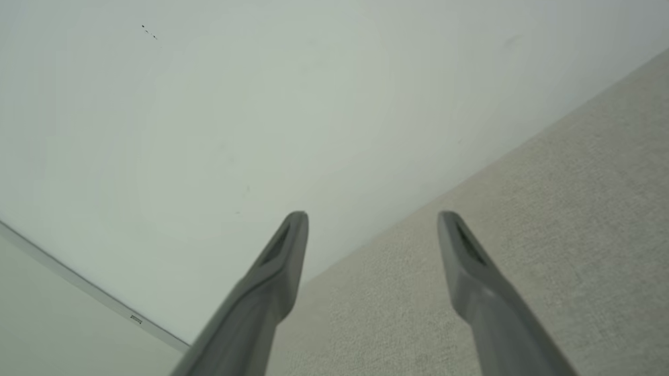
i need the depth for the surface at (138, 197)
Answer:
That's 0.841 metres.
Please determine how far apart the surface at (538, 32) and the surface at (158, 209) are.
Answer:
Approximately 0.882 metres.
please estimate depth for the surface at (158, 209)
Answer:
Roughly 0.846 metres from the viewpoint.
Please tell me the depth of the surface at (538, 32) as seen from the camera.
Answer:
Roughly 0.492 metres.
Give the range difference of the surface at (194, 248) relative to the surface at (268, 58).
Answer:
Something like 0.274 metres.
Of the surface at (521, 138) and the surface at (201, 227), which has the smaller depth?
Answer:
the surface at (521, 138)
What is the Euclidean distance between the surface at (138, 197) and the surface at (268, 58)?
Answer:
Straight line: 0.496 metres.
